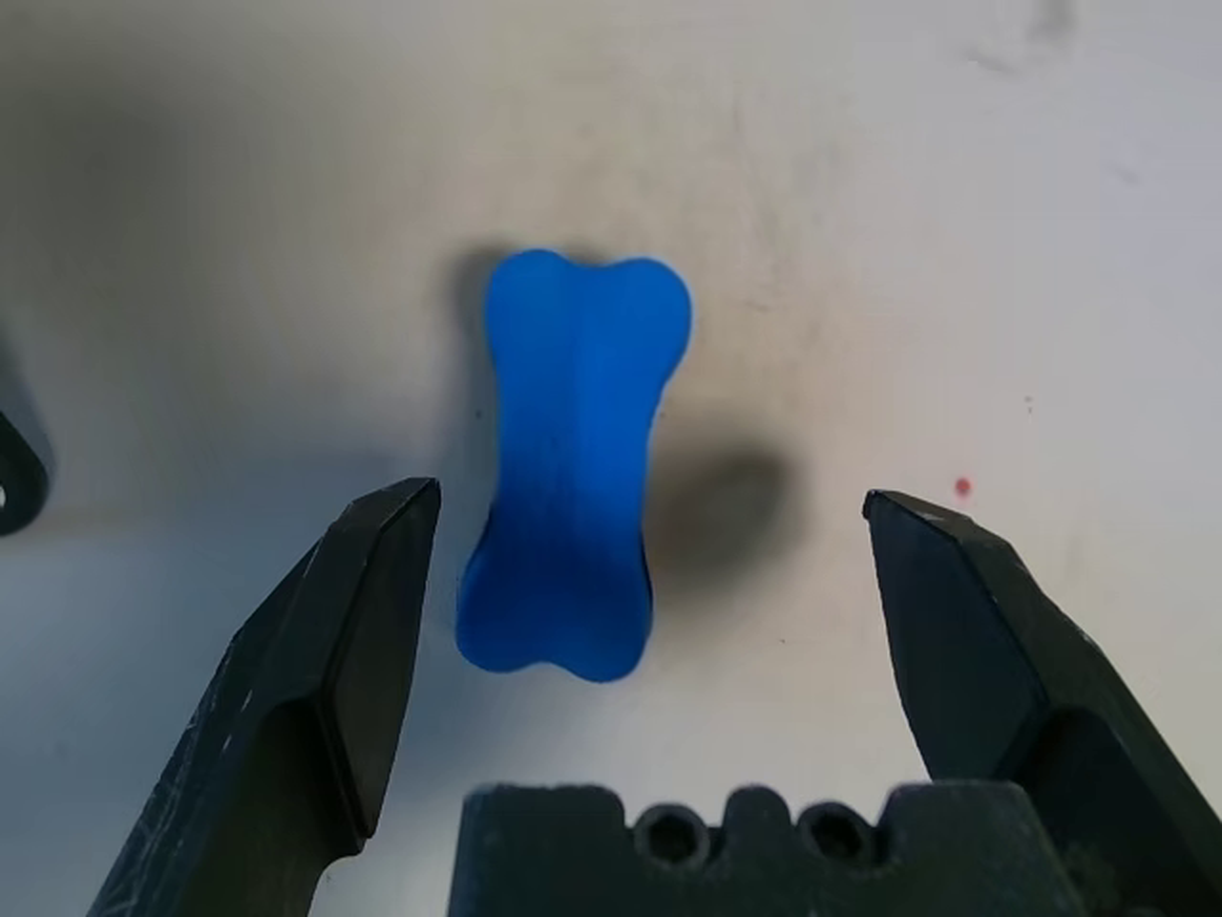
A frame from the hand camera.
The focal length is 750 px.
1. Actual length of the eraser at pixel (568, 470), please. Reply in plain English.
Judging from the image, the eraser at pixel (568, 470) is about 6.4 cm long.
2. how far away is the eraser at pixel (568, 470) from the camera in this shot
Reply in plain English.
From where the picture was taken, the eraser at pixel (568, 470) is about 11.6 cm away.
